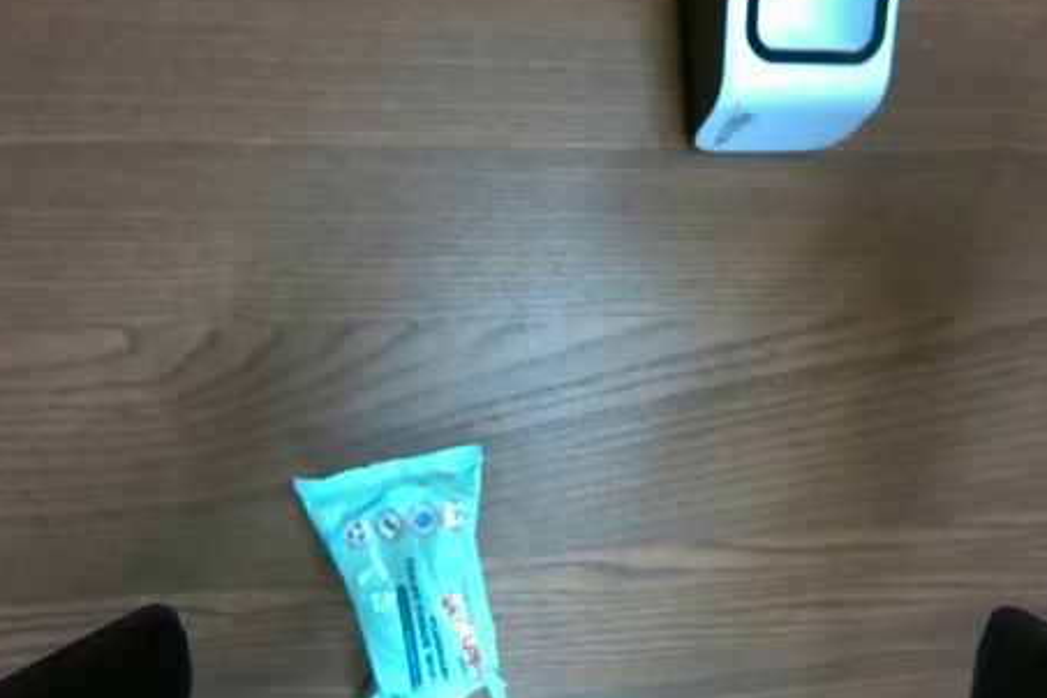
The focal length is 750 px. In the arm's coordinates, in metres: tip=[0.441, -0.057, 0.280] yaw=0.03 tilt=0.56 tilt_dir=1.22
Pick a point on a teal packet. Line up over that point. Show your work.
Teal packet: pixel (394, 509)
Where the gripper would land: (439, 486)
Error right in the image ≈ -0.020 m
Error up in the image ≈ -0.010 m
Image right, in the arm's axes = (cos(yaw), sin(yaw)) = (cos(0.03), sin(0.03)) = (1.000, 0.030)
Image up, in the arm's axes = (-sin(yaw), cos(yaw)) = (-0.030, 1.000)
Move = error right × image right + error up × image up = -0.020 × (1.000, 0.030) + (-0.010) × (-0.030, 1.000) = (-0.020, -0.011) m
Goal = tip + move = (0.441, -0.057) + (-0.020, -0.011) = (0.421, -0.068) m
Distance to move = √((-0.020)² + (-0.011)²) = 0.023 m
Lined up before moving (within 0.02 m)? 0.023 ≥ 0.02, so no
